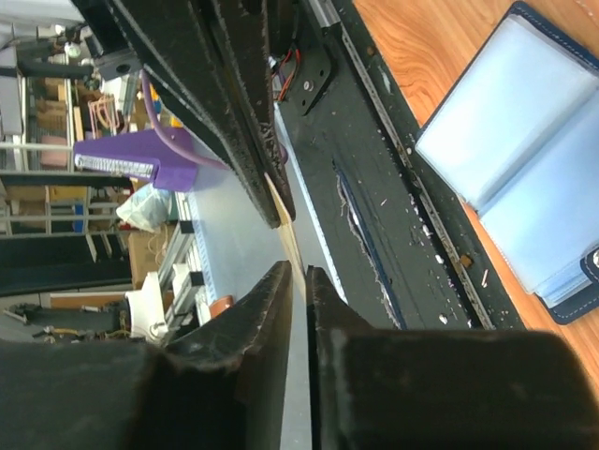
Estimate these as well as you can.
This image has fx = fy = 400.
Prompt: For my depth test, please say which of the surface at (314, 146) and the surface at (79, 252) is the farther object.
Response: surface at (79, 252)

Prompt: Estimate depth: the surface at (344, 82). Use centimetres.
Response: 37

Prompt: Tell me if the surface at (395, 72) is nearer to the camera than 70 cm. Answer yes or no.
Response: yes

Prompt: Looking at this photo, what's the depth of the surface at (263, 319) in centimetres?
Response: 9

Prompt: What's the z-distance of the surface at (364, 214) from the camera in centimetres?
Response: 36

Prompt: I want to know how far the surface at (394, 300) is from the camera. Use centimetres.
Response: 33

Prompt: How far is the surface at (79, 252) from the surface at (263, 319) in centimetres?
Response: 570

